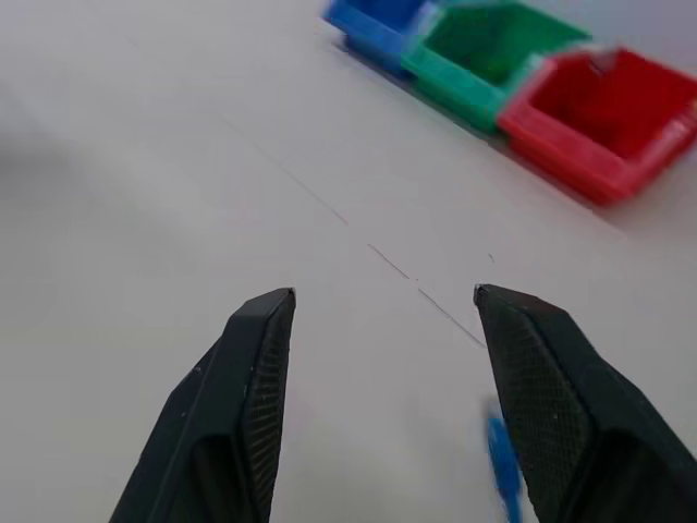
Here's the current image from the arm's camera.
**Question:** Let me know the depth of the spot at <562, 348>. Give it in millimetres. Leave out the unit.
**Answer:** 68

**Question:** Can you tell how far the spot at <215, 393> is from the camera? Give it in millimetres. Leave out the unit.
**Answer:** 63

**Question:** Depth-wise, which is further back, the spot at <203, 390> or the spot at <572, 132>?
**Answer:** spot at <572, 132>

**Question:** Using depth, how far is the spot at <352, 226> from the spot at <572, 132>? Give it in millimetres. Leave out the unit.
**Answer:** 216

